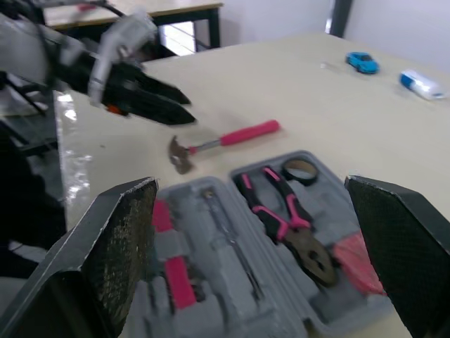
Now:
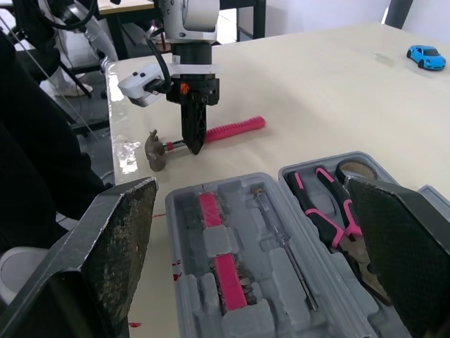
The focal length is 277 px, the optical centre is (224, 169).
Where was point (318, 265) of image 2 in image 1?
[264, 258]
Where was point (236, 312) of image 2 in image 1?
[186, 310]
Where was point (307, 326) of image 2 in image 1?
[254, 315]
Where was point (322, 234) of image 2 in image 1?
[269, 229]
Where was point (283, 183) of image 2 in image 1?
[231, 185]
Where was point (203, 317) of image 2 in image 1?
[154, 320]
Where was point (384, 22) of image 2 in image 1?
[329, 31]
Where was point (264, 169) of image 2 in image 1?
[213, 173]
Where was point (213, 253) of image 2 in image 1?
[163, 257]
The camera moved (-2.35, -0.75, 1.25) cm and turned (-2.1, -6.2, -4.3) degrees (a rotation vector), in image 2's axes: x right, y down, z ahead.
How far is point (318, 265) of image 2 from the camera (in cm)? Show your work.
Match in image 1: (264, 258)
Lens distortion: small
Corrected for the turn = (264, 258) rotated by (2.1, 6.2, 4.3) degrees = (288, 253)
Parallax in x = 288 - 318 = -30 px
Pixels from centre = 288 - 224 = 64 px
Depth = (focal length · move right - pixels from centre · move ahead) / parallax = (277 · (-2.35) - 64 · 1.25) / (-30) = (-650.95 - 80) / (-30) = -730.95 / (-30) = 24.4 cm
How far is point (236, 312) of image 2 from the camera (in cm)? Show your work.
Match in image 1: (186, 310)
Lens distortion: small
Corrected for the turn = (186, 310) rotated by (2.1, 6.2, 4.3) degrees = (207, 294)
Parallax in x = 207 - 236 = -29 px
Pixels from centre = 207 - 224 = -17 px
Depth = (focal length · move right - pixels from centre · move ahead) / parallax = (277 · (-2.35) - (-17) · 1.25) / (-29) = (-650.95 - (-21.25)) / (-29) = -629.7 / (-29) = 21.7 cm
